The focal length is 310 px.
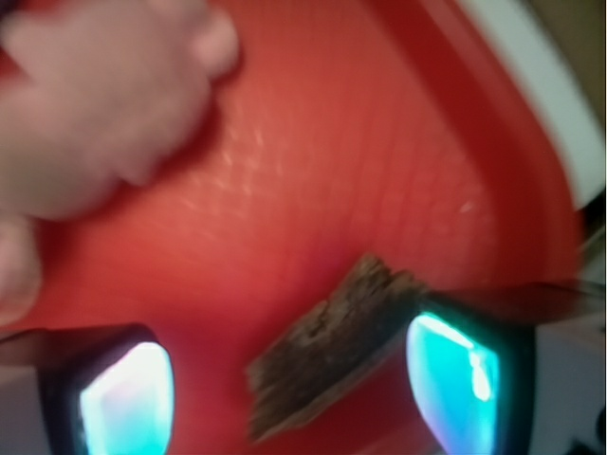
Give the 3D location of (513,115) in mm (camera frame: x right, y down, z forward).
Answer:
(61, -32, 80)

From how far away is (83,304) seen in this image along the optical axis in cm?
9.7

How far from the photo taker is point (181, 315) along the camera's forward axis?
0.097 metres

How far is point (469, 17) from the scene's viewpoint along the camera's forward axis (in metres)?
0.079

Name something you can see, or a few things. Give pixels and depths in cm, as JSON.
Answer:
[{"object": "pink toy", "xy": [94, 105], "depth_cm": 6.5}, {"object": "wood chip", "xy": [331, 341], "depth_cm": 8.9}]

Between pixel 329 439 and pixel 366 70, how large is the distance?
0.118 m

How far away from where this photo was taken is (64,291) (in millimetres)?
96

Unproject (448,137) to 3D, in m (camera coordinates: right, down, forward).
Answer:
(0.051, -0.030, 0.097)

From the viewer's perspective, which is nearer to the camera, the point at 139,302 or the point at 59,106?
the point at 59,106

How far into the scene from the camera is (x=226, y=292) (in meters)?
0.097

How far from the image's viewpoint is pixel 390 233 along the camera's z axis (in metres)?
0.097

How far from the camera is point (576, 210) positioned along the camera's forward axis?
3.17 inches

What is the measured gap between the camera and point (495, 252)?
3.82 inches

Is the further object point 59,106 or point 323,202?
point 323,202

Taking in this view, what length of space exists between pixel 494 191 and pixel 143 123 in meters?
0.102

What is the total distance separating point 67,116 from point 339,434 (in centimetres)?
11.5

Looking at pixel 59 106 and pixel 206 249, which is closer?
pixel 59 106
